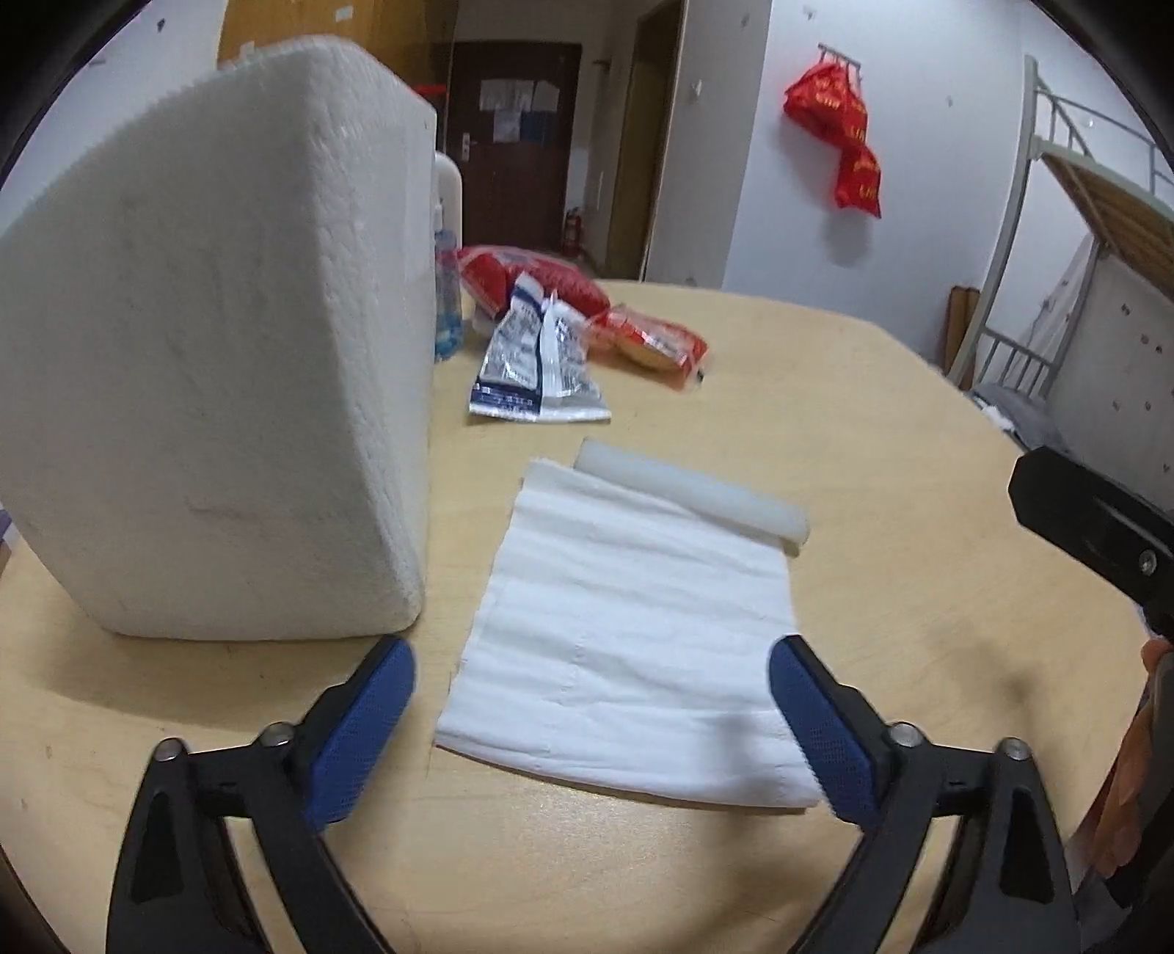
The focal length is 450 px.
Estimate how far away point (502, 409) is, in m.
0.231
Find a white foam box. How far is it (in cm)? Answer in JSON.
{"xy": [219, 352], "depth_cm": 6.0}
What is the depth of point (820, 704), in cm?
8.0
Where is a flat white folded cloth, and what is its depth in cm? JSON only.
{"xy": [630, 630], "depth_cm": 14.8}
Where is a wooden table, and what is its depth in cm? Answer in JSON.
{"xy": [880, 439], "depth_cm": 27.2}
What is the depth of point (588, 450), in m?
0.201
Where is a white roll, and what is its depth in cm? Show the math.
Position in the image: (698, 492)
Opposite edges: (580, 452), (810, 531)
Size in pixels = √((810 - 580)² + (531 - 452)²) = 243 px
True size ≈ 10.9 cm
Distance = focal length · true size / size in pixels = 450 · 10.9 / 243 = 20.2 cm
